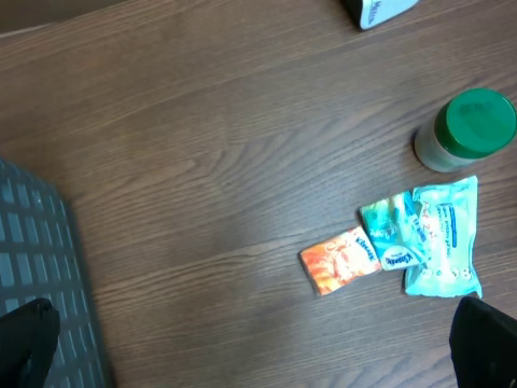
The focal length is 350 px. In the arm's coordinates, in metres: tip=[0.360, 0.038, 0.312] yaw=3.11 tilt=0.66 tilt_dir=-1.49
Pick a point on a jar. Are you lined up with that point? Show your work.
Jar: at (471, 130)
Where the gripper would land if lowered straight down: (265, 277)
Offset right in the picture ~ 0.198 m
Offset up in the picture ~ 0.140 m
Picture right, in the arm's axes = (cos(yaw), sin(yaw)) = (cos(3.11), sin(3.11)) = (-1.000, 0.032)
Picture up, in the arm's axes = (-sin(yaw), cos(yaw)) = (-0.032, -1.000)
Move = offset right * picture right + offset up * picture up = 0.198 * (-1.000, 0.032) + 0.140 * (-0.032, -1.000) = (-0.202, -0.134) m
Goal = tip + move = (0.360, 0.038) + (-0.202, -0.134) = (0.158, -0.096) m
Length of the move = sqrt((-0.202)**2 + (-0.134)**2) = 0.242 m
Lined up (within 0.02 m)? 0.242 >= 0.02, so no
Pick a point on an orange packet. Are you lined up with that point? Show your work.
Orange packet: at (341, 259)
Where the gripper would land if lowered straight down: (265, 277)
Offset right in the picture ~ 0.082 m
Offset up in the picture ~ 0.021 m
Picture right, in the arm's axes = (cos(yaw), sin(yaw)) = (cos(3.11), sin(3.11)) = (-1.000, 0.032)
Picture up, in the arm's axes = (-sin(yaw), cos(yaw)) = (-0.032, -1.000)
Move = offset right * picture right + offset up * picture up = 0.082 * (-1.000, 0.032) + 0.021 * (-0.032, -1.000) = (-0.083, -0.018) m
Goal = tip + move = (0.360, 0.038) + (-0.083, -0.018) = (0.277, 0.020) m
Length of the move = sqrt((-0.083)**2 + (-0.018)**2) = 0.085 m
Lined up (within 0.02 m)? 0.085 >= 0.02, so no
